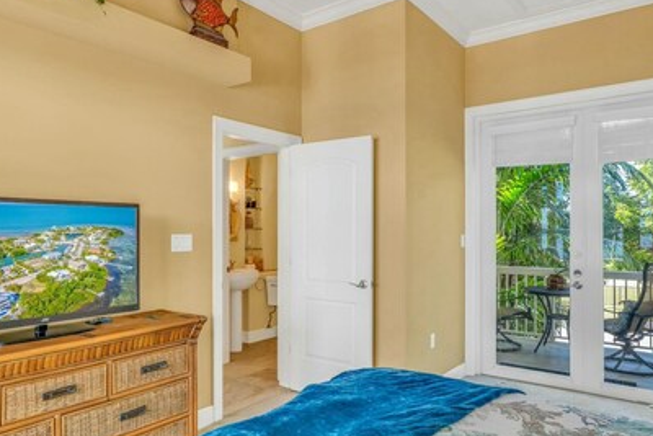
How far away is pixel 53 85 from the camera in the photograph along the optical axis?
2486mm

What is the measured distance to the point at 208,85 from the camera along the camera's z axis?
3.28 metres

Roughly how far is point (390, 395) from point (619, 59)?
3.34m

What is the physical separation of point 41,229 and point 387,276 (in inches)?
90.2

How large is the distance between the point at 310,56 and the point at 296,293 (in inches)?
78.1

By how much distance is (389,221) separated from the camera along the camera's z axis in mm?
3651

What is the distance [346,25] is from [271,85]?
2.57 feet

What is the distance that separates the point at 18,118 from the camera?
235 centimetres

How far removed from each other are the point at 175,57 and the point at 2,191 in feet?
3.84

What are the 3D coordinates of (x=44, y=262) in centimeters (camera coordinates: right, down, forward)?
(-132, 21, 228)

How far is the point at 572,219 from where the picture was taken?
12.8ft

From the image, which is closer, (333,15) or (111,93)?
(111,93)

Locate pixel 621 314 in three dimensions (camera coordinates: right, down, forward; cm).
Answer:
(229, 75, 374)

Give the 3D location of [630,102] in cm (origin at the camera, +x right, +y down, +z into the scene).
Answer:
(232, -88, 368)

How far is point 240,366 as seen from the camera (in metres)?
4.60

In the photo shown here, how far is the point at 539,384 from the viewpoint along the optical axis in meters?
4.05

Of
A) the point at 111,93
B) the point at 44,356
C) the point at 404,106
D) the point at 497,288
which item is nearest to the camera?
the point at 44,356

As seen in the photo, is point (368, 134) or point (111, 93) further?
point (368, 134)

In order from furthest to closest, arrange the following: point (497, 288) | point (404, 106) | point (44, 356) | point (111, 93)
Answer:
1. point (497, 288)
2. point (404, 106)
3. point (111, 93)
4. point (44, 356)

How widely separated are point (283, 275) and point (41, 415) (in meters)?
2.23

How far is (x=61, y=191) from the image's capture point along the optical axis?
8.18 ft

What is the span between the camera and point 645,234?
11.9ft

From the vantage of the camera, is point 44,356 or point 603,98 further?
point 603,98
